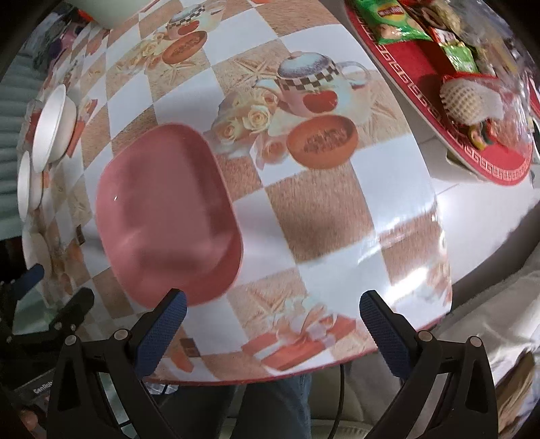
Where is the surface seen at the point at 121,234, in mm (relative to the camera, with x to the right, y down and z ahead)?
(-160, 6, 183)

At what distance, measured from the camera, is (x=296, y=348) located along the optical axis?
0.595ft

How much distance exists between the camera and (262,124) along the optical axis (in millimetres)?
156

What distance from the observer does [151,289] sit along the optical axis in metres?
0.189

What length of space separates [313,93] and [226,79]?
0.080 meters

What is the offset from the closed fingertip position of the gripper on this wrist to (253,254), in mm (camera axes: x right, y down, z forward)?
(-15, -16, 44)

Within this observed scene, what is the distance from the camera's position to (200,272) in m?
0.183

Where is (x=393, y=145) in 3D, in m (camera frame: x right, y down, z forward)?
(0.098, -0.066, 0.135)

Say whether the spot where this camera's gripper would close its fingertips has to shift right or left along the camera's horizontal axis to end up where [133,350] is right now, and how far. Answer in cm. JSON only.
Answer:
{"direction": "left", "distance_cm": 4.9}

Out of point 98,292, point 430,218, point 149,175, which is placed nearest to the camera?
point 430,218

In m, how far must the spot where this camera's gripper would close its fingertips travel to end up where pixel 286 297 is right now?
0.053

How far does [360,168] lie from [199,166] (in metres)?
0.132

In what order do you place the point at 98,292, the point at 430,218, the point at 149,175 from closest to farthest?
the point at 430,218, the point at 149,175, the point at 98,292

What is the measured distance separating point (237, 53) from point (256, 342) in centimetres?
28.8

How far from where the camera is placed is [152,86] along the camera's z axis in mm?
162

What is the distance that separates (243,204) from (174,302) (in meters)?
0.099

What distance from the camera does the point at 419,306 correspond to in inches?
6.00

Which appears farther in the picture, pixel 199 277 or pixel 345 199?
pixel 199 277

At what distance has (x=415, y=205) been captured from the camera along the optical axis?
0.458 ft

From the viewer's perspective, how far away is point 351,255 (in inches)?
6.20

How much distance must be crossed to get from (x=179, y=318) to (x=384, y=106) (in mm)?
208

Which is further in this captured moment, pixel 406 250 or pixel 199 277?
pixel 199 277

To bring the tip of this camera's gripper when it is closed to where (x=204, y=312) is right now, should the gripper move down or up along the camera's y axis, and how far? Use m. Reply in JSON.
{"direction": "down", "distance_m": 0.048}

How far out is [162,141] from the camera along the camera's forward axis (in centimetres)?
16.6

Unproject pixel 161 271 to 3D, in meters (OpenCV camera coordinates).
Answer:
(-0.111, 0.044, 0.189)

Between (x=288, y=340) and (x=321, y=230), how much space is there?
0.365ft

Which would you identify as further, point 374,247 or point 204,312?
point 204,312
